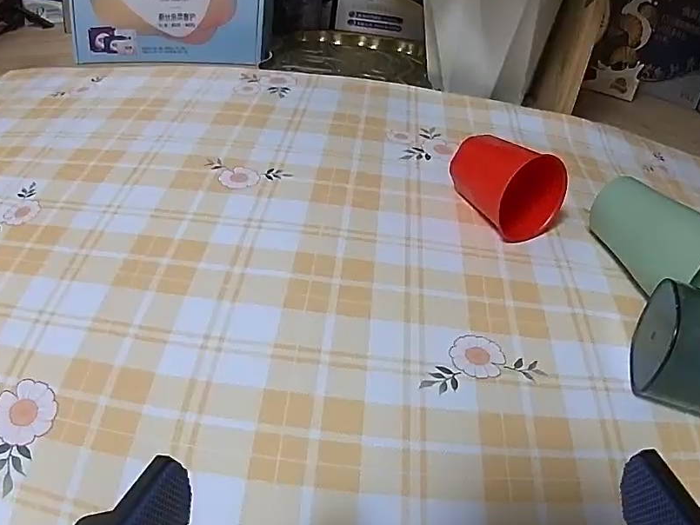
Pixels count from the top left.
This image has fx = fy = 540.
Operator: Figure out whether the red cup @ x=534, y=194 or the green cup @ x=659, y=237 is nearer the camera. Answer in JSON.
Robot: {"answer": "green cup"}
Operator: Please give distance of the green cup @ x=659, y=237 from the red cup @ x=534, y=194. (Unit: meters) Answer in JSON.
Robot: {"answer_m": 0.10}
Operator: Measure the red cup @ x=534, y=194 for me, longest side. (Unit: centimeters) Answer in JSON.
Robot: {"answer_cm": 9}
